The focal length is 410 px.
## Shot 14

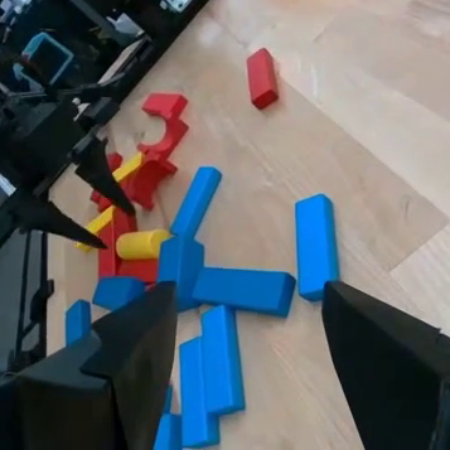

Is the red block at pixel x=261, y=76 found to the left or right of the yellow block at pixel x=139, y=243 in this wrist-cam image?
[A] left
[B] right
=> B
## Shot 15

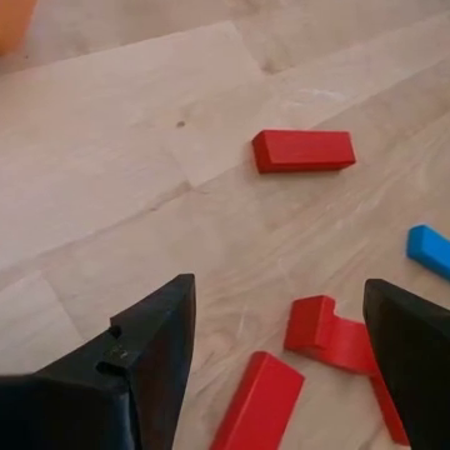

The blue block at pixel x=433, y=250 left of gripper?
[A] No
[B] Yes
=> A
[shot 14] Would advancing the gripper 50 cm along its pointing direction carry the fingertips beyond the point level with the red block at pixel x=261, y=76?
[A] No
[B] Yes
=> B
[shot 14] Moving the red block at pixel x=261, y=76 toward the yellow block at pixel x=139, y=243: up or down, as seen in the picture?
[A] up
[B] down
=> B
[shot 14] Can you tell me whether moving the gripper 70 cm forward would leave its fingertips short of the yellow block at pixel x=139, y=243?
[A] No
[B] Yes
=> A
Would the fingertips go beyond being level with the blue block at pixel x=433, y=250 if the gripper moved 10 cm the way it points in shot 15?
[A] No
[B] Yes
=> A
